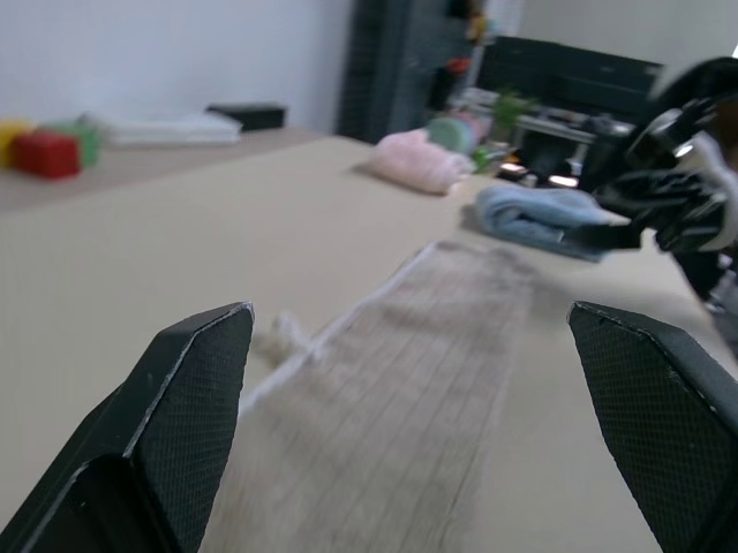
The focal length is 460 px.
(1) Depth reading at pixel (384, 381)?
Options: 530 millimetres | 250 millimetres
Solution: 250 millimetres
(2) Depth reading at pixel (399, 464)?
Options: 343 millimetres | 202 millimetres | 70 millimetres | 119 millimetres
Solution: 202 millimetres
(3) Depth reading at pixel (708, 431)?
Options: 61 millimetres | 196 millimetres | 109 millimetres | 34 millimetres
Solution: 61 millimetres
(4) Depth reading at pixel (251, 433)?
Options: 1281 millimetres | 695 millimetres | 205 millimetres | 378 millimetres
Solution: 205 millimetres
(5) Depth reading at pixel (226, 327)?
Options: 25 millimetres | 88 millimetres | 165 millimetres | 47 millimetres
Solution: 88 millimetres
